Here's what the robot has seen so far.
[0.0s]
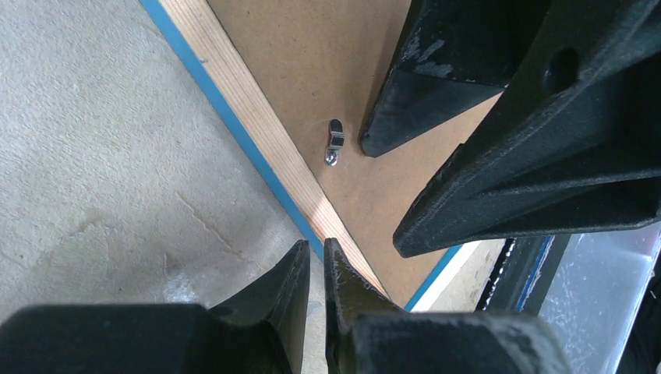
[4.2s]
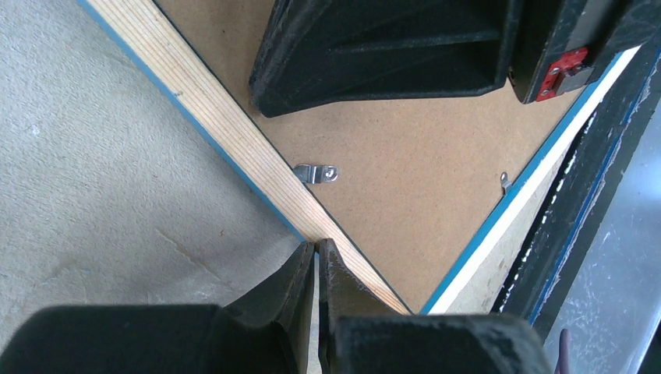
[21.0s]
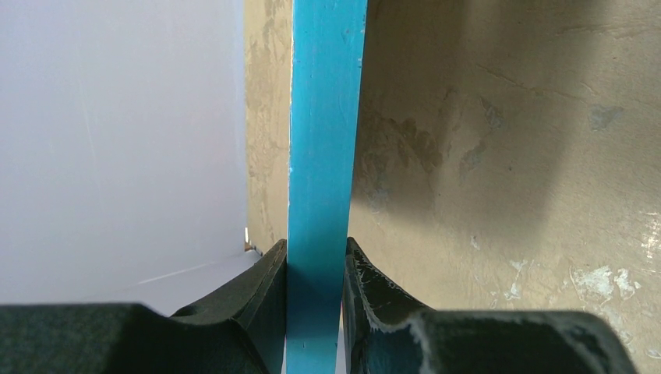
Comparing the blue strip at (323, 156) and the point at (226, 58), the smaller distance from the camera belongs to the blue strip at (323, 156).
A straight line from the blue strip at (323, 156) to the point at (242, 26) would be 55.4 cm long.
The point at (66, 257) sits 53.1 cm from the camera.
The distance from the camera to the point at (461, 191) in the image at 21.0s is 29.3 cm.
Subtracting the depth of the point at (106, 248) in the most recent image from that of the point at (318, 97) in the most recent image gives -47.1 cm.
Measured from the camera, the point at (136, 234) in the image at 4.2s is 12.6 cm away.
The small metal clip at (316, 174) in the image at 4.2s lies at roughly 14.6 cm from the camera.
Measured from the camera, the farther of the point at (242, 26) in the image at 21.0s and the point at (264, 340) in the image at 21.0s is the point at (242, 26) in the image at 21.0s.
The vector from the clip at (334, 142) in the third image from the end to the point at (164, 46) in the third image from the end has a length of 7.9 cm.
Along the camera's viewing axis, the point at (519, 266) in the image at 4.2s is 29.5 cm out.
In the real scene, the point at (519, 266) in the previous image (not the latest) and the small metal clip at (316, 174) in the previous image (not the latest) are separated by 24.0 cm, point to point.
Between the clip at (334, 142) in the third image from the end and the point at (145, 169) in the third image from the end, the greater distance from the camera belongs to the clip at (334, 142) in the third image from the end.
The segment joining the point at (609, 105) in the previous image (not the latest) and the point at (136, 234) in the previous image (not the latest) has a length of 39.1 cm.
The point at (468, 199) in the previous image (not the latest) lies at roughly 21.6 cm from the camera.
